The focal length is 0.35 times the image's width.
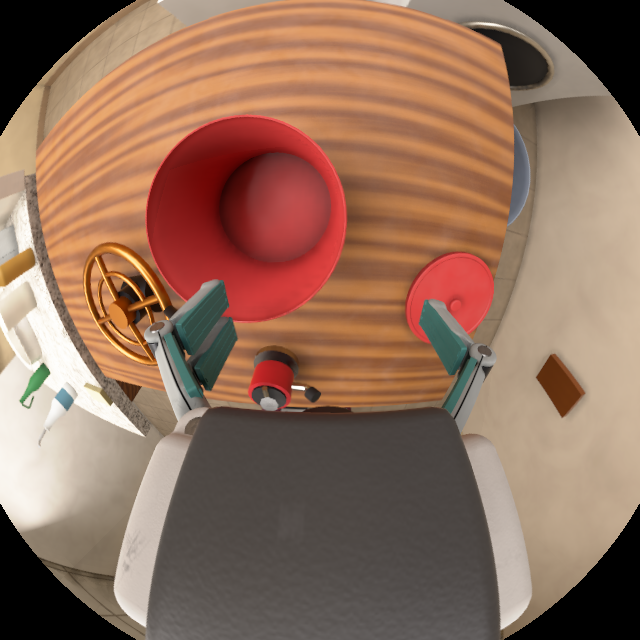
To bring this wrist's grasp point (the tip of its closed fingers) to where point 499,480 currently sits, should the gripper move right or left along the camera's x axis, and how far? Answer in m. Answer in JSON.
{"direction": "right", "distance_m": 0.033}

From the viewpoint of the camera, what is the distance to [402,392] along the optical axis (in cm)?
40.4

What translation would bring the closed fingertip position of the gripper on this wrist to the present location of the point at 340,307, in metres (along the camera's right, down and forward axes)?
(0.024, -0.012, 0.170)

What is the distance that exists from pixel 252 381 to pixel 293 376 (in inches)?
2.60

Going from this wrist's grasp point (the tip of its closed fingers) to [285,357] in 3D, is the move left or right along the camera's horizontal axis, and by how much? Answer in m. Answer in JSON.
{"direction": "left", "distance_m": 0.057}

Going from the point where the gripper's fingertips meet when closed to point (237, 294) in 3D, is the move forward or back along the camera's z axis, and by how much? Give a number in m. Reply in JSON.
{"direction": "forward", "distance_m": 0.061}

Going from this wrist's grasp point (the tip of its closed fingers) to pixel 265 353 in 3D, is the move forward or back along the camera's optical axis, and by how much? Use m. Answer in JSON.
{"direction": "forward", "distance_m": 0.204}

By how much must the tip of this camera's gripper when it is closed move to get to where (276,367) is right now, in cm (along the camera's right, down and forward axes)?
(-6.7, 7.4, 18.0)

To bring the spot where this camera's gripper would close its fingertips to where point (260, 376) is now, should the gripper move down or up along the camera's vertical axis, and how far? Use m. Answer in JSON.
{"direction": "down", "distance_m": 0.085}

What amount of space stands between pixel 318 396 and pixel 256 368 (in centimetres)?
10.1

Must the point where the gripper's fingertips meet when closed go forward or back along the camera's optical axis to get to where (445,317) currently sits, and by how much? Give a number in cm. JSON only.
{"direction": "back", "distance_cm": 2.6}

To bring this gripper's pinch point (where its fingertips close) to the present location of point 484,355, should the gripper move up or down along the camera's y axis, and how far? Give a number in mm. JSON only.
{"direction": "down", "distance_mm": 21}

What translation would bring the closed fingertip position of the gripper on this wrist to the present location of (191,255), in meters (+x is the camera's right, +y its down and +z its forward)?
(-0.125, -0.055, 0.046)

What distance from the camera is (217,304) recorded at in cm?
11.4

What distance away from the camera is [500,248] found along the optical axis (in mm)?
239

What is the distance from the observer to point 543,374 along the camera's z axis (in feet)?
2.543

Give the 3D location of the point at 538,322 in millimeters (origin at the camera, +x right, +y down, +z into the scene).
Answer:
(1332, 15, 887)

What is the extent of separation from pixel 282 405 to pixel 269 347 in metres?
0.092

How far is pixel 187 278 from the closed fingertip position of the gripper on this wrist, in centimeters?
12.6

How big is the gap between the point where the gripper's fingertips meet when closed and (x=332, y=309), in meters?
0.173
